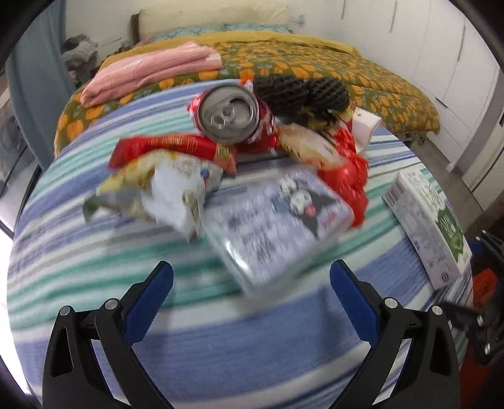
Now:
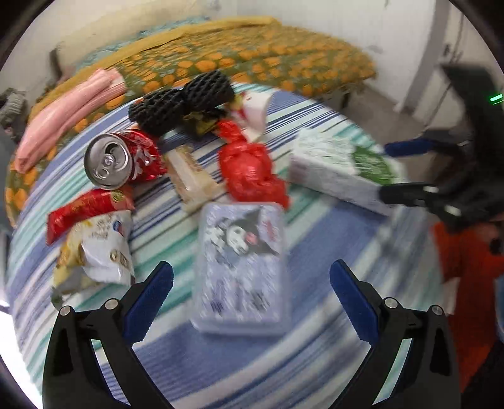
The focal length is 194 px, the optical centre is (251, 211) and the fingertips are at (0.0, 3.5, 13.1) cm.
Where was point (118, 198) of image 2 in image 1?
[223, 154]
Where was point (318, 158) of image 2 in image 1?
[417, 188]
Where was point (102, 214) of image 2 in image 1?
[195, 156]
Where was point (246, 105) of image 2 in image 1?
[356, 119]
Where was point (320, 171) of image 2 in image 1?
[411, 200]
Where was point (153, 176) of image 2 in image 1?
[268, 147]
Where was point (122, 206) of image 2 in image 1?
[222, 162]
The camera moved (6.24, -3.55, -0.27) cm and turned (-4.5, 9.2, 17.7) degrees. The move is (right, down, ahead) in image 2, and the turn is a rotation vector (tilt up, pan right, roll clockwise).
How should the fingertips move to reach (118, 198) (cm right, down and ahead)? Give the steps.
Match in image 1: (223, 154)
Lens distortion: too large to triangulate
Estimated depth ≈ 15.1 cm
Right of the camera ≈ -12.5 cm
Down from the camera ≈ -1.2 cm
From the fingertips = (right, down, depth) - fingertips = (-12.5, -1.2, 15.1) - (0.0, 3.5, 13.1) = (-12.5, -4.7, 2.0) cm
Is that point where the fingertips would close? no
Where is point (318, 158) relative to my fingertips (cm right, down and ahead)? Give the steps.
Match in image 1: (417, 188)
Lens distortion: too large to triangulate
Estimated depth ≈ 15.3 cm
Right of the camera ≈ 5.7 cm
Down from the camera ≈ -4.5 cm
From the fingertips = (right, down, depth) - fingertips = (5.7, -4.5, 15.3) - (0.0, 3.5, 13.1) = (5.7, -8.0, 2.2) cm
Is that point where the fingertips would close? no
